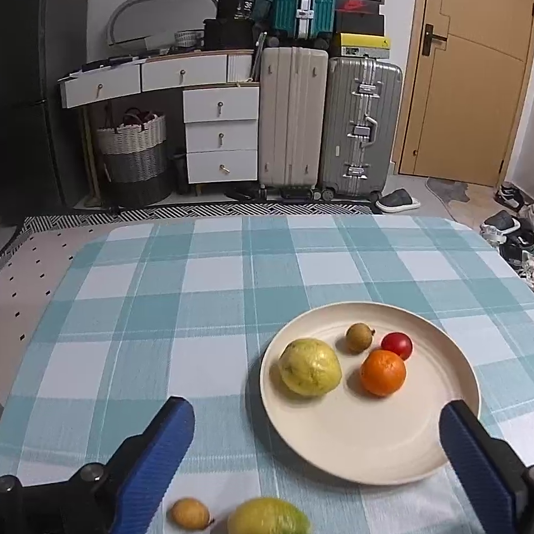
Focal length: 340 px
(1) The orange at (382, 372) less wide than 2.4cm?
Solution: No.
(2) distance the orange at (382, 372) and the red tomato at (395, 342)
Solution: Roughly 5.2cm.
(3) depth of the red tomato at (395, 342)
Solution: The depth is 38.8cm.
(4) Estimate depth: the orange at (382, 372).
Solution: 35.0cm.
